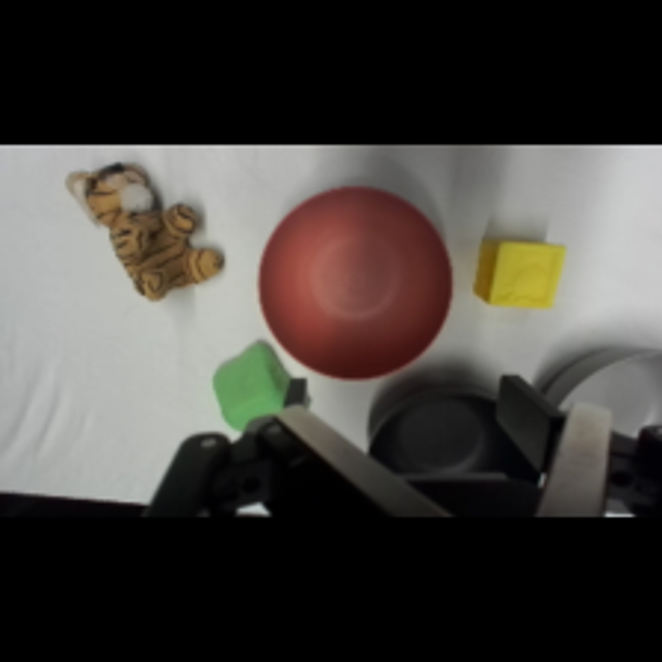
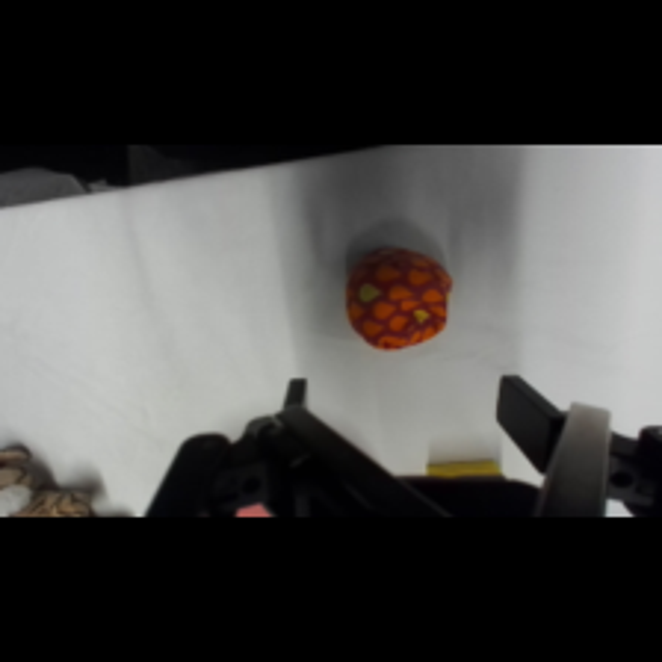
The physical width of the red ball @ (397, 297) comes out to 6.1cm.
